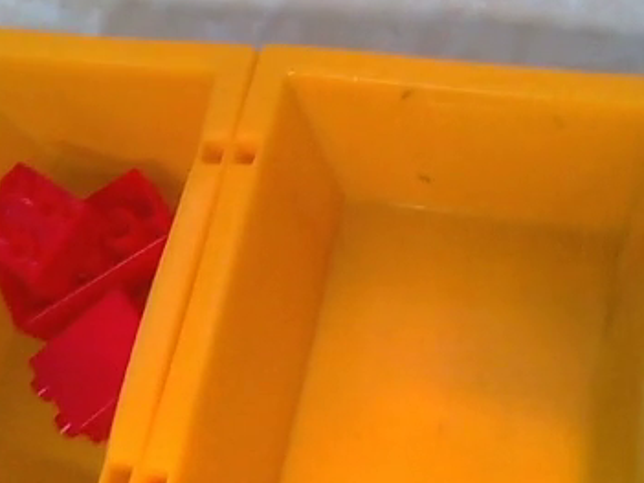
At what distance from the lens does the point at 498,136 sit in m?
0.206

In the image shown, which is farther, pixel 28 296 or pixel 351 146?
pixel 28 296

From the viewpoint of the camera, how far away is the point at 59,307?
0.256 metres

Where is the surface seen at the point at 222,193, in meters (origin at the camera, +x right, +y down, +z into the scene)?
(-0.026, -0.012, 0.196)

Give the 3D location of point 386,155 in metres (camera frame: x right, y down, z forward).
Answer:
(0.021, -0.027, 0.233)

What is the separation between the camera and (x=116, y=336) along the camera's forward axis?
9.34 inches

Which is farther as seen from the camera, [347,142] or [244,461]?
[347,142]

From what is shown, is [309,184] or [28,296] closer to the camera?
[309,184]

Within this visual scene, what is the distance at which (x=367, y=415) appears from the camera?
240mm

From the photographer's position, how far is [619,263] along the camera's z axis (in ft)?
0.748

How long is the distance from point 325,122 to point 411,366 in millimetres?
86

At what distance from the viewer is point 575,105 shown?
0.185 meters

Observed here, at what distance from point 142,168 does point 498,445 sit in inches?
6.54

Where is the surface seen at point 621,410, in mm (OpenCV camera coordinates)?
(75, 42, 173)

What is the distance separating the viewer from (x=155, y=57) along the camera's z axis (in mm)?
219

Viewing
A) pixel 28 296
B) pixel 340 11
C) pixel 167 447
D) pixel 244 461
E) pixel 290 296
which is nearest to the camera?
pixel 167 447

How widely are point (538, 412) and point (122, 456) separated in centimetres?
13.0

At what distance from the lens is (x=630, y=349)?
0.581ft

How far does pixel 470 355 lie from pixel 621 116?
0.308 ft

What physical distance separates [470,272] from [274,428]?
3.39 inches

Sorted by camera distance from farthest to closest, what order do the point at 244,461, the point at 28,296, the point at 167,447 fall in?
the point at 28,296, the point at 244,461, the point at 167,447

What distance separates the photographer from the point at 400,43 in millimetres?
296

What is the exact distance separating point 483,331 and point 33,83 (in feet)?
0.549
